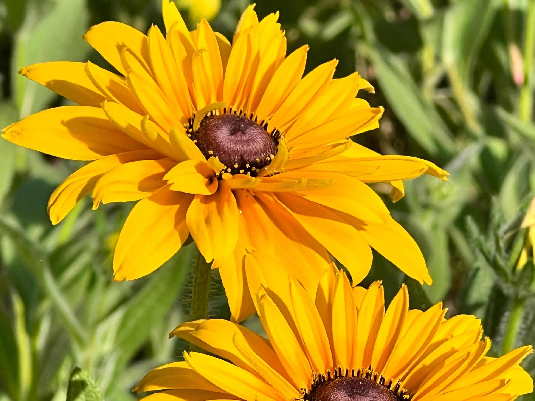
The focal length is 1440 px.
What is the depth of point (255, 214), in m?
0.306
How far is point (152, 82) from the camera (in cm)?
31.0
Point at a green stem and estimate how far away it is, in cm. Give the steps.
Location: (200, 288)
Endpoints: (198, 318), (201, 253)
Apparent size = sqrt((201 - 198)^2 + (318 - 253)^2) = 65 px
True size: about 1.4 cm
Distance from the camera = focal length * true size / apparent size = 1440 * 1.4 / 65 = 31.0 cm
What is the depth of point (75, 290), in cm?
52.9
